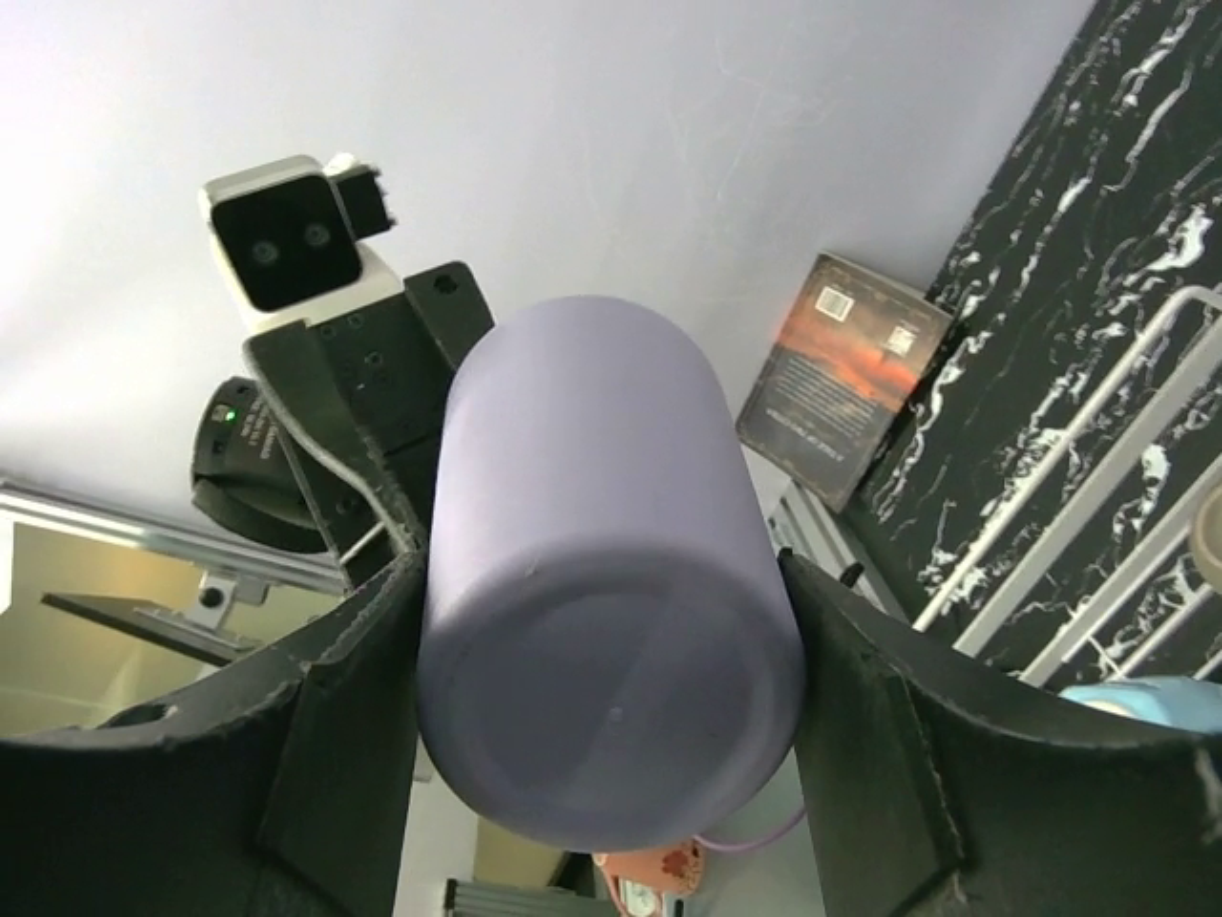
| the lavender tumbler measured length | 10.6cm |
| grip width for the lavender tumbler | 5.4cm |
| measured depth of the lavender tumbler | 10.5cm |
